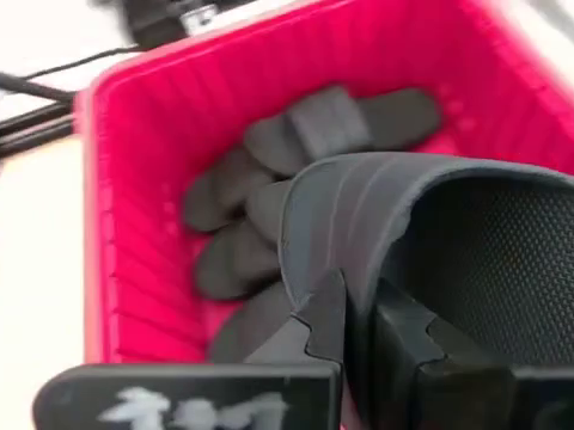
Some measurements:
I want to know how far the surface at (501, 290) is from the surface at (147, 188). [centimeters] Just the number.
44.9
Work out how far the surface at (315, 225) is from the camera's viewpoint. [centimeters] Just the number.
16.0
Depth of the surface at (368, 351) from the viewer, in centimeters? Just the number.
8.3
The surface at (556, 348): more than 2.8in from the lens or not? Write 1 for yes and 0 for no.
1
